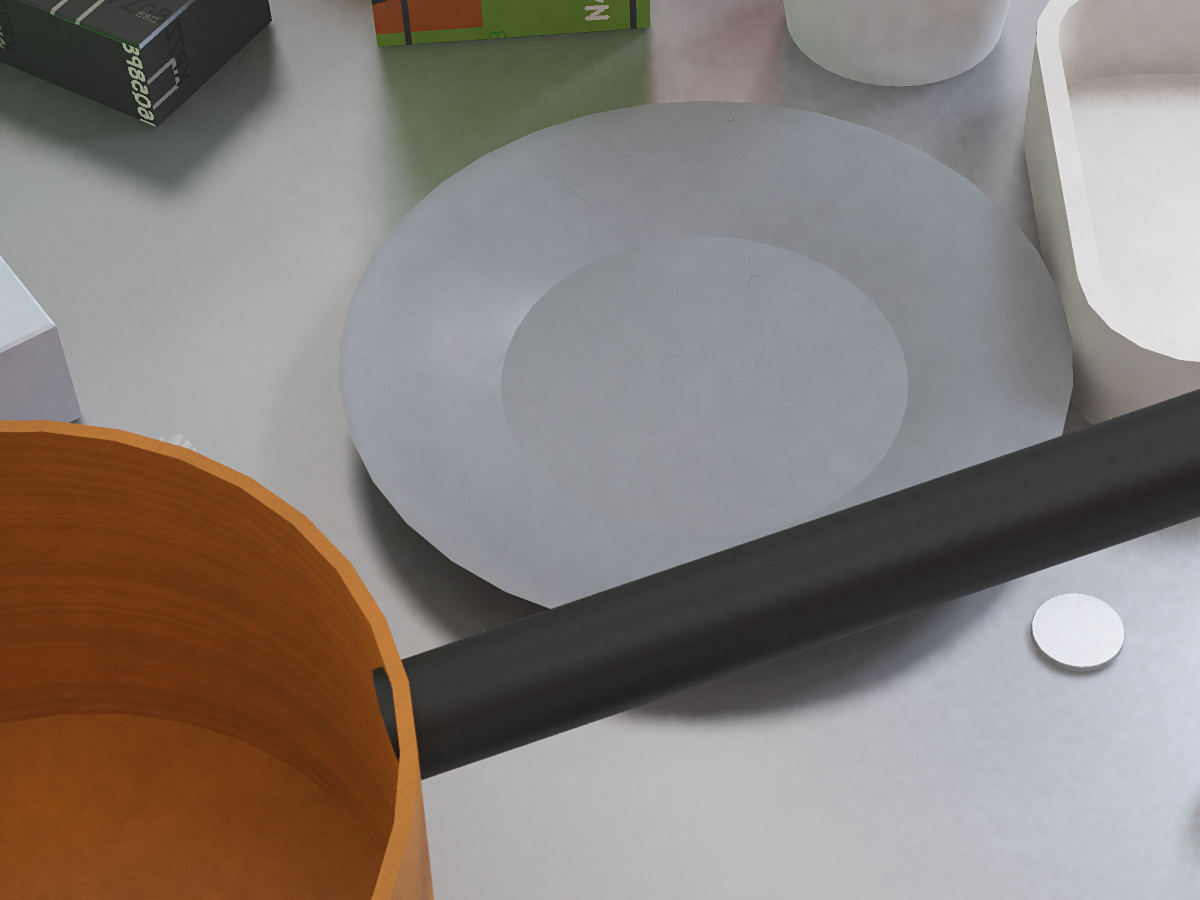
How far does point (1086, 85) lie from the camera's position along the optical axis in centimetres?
66.6

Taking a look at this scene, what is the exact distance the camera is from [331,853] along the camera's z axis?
1.676ft

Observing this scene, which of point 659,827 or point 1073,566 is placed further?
point 1073,566

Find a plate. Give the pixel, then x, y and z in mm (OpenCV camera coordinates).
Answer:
[689,341], at (22, -27, 605)

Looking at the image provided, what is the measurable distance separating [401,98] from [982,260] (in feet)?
0.570

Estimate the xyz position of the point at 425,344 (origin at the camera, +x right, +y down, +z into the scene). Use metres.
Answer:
(-0.043, -0.026, 0.597)

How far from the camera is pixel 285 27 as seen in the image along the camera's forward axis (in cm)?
69.8

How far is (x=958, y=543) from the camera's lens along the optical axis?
1.392 ft

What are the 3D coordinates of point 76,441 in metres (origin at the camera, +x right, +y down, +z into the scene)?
(-0.101, -0.002, 0.470)

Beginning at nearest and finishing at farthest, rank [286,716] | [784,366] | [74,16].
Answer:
[286,716], [784,366], [74,16]

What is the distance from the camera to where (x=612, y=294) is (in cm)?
61.7

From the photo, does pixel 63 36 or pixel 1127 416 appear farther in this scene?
pixel 63 36

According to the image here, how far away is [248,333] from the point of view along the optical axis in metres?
0.618

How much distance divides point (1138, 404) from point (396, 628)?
181 millimetres

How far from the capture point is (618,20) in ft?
2.260

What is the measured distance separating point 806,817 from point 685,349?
13.6cm

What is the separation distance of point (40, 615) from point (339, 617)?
0.088 meters

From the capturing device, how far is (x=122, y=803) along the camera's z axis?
0.521 m
